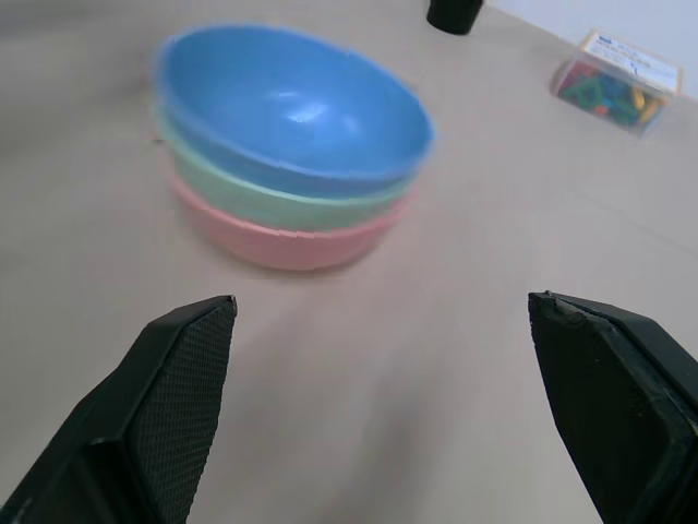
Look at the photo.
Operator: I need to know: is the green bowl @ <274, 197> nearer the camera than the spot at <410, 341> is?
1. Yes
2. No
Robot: 1
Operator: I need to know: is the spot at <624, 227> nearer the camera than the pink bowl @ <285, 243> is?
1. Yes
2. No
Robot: 2
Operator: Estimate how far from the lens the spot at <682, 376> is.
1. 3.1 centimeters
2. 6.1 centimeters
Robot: 2
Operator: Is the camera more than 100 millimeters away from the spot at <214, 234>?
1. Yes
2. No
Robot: 1
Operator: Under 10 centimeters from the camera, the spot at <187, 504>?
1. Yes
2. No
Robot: 1
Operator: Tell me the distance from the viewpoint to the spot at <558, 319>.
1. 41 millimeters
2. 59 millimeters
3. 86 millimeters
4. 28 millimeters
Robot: 3
